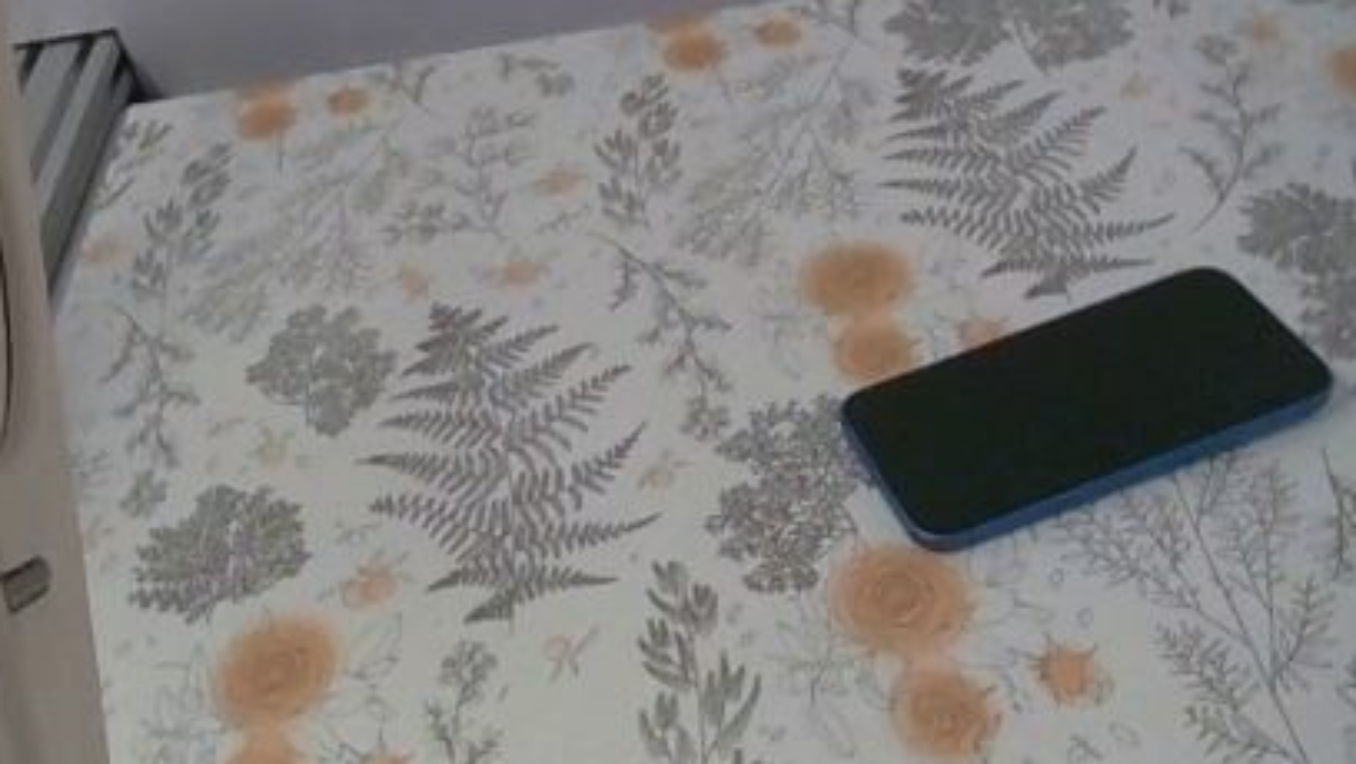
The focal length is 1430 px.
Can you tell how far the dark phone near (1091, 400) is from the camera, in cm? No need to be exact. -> 47 centimetres
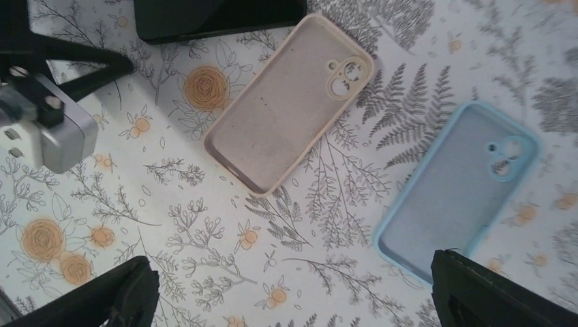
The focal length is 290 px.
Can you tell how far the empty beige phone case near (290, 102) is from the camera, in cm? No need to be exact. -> 25 centimetres
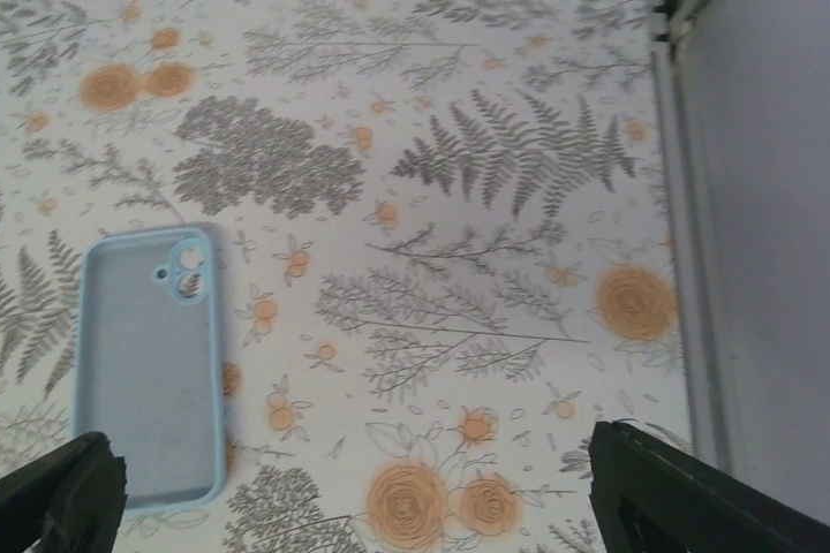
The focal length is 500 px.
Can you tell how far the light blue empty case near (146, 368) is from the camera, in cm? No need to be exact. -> 27 centimetres
